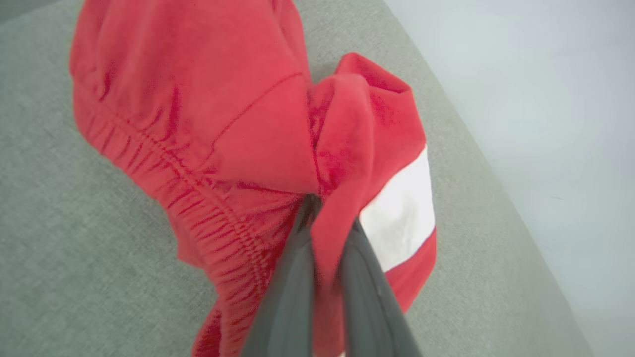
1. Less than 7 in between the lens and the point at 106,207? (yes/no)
Yes.
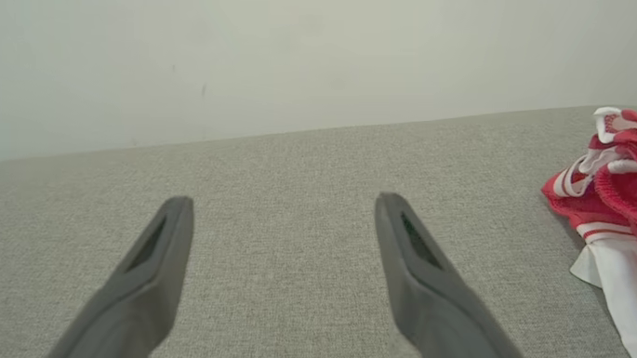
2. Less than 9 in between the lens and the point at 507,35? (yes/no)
No.
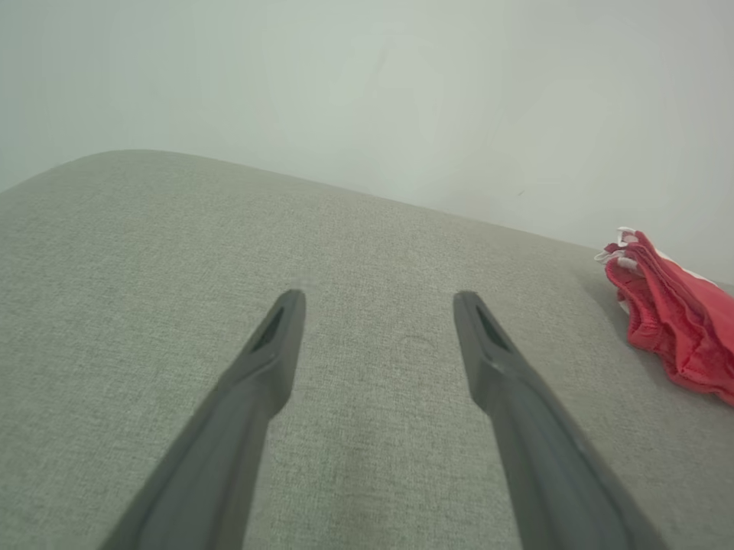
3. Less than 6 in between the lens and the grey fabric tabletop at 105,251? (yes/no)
No.
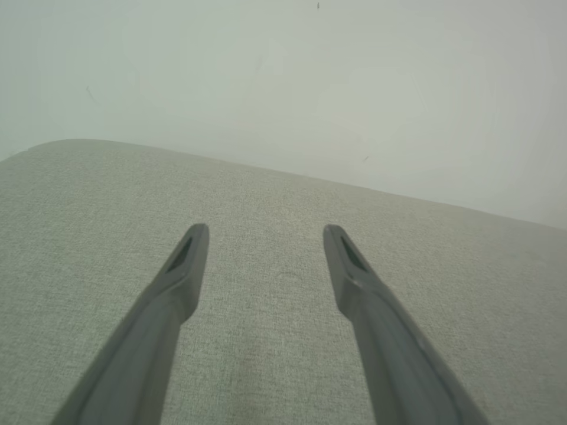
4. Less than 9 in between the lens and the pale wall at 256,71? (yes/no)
No.
